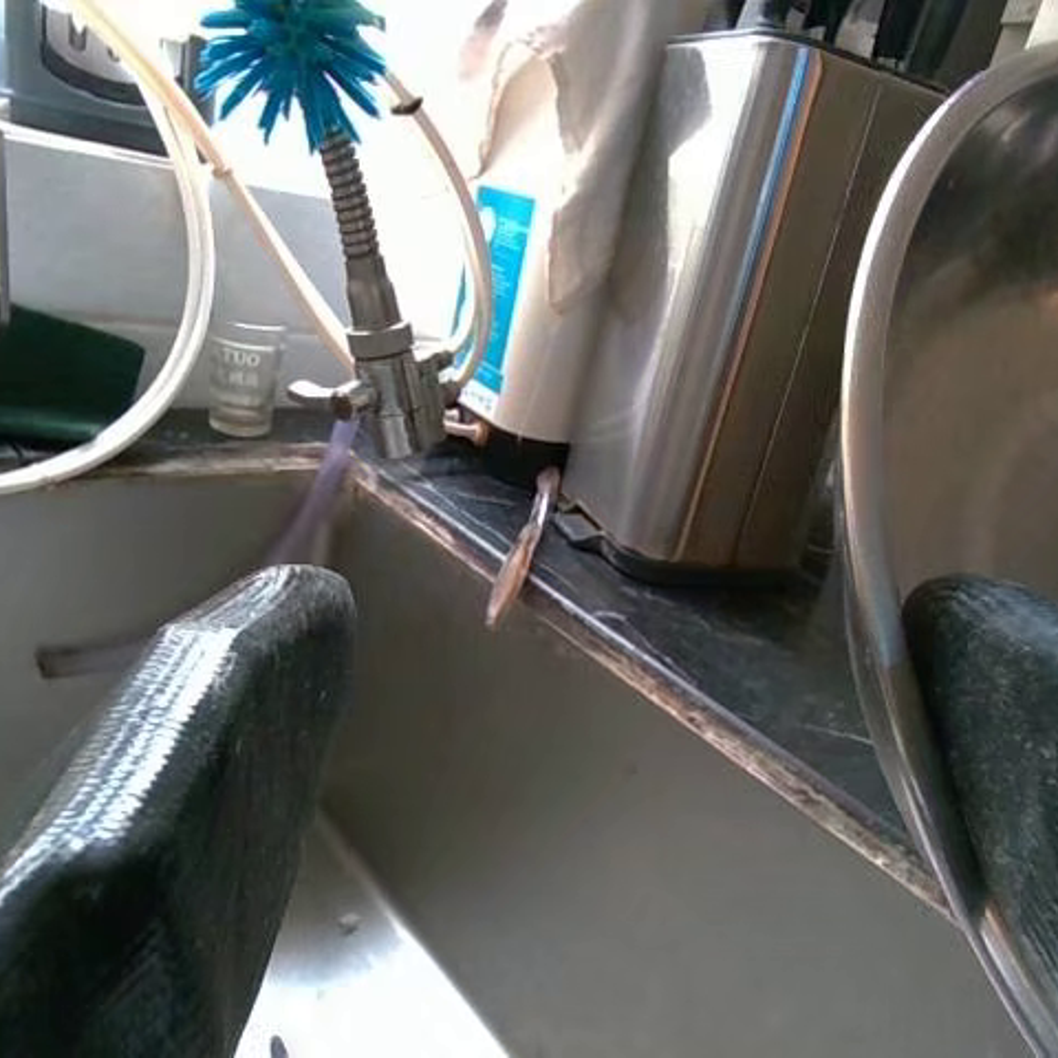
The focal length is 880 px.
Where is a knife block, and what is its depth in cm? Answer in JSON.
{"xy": [719, 311], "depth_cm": 38.3}
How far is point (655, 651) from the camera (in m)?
0.35
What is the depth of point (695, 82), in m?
0.39
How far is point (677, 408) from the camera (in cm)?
39.7
